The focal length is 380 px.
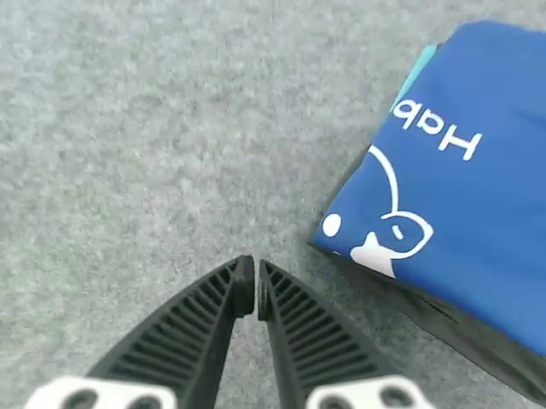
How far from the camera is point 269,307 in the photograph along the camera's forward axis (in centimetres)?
11.2

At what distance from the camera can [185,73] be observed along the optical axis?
287 millimetres

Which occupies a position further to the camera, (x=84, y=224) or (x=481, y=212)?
(x=84, y=224)

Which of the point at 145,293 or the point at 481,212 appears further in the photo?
the point at 145,293

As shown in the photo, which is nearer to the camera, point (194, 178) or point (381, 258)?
point (381, 258)

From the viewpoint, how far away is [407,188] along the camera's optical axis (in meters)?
0.198

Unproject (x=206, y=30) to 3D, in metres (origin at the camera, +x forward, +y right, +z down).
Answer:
(0.307, -0.060, -0.139)

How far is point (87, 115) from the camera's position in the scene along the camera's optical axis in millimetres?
264

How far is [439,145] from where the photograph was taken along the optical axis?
0.208 meters

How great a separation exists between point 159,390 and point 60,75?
276mm

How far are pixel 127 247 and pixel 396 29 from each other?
0.898 ft

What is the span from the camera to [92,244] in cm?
22.8

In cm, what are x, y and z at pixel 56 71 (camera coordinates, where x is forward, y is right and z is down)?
(27.8, -16.2, -9.7)

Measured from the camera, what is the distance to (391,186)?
7.85 inches

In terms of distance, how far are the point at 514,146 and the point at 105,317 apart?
239mm

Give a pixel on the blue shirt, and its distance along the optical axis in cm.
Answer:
(453, 179), 19.9 cm

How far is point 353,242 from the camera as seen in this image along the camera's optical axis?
0.193 m

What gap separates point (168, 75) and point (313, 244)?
17.0cm
